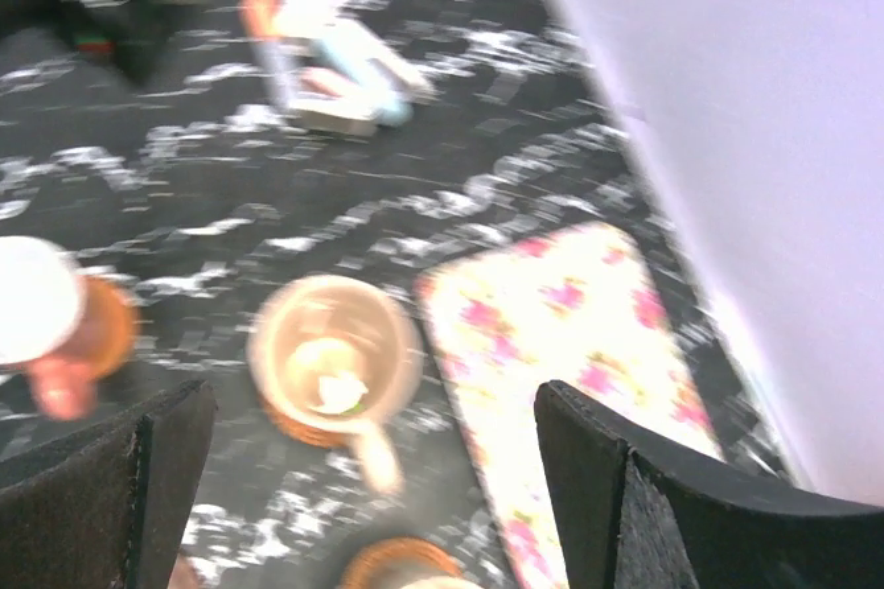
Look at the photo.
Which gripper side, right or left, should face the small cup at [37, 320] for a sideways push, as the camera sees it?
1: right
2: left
2

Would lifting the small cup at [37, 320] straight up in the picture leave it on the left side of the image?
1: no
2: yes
2

